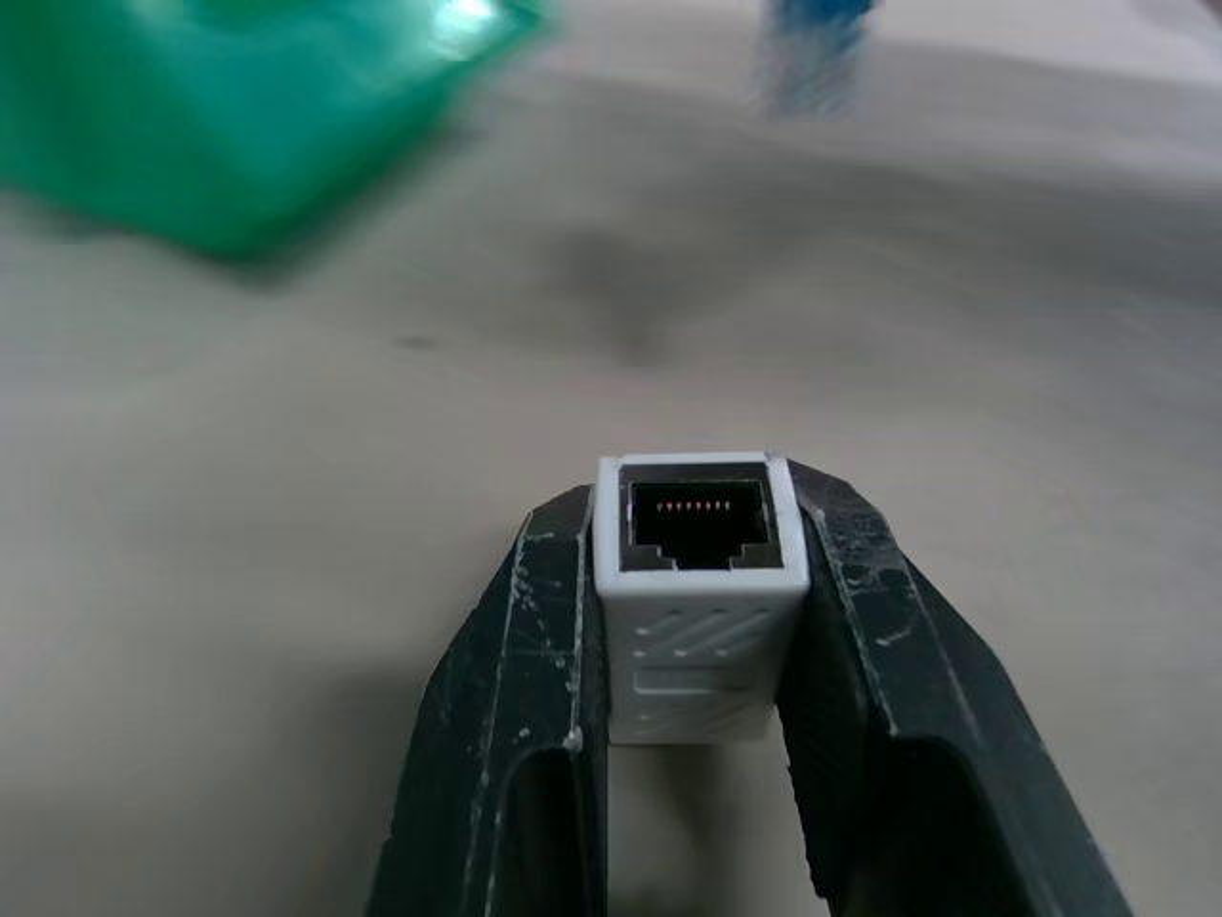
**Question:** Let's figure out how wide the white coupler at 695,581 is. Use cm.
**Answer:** 1.9 cm

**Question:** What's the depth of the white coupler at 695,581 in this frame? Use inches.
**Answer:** 2.8 in

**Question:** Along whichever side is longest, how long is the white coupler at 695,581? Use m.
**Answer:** 0.034 m

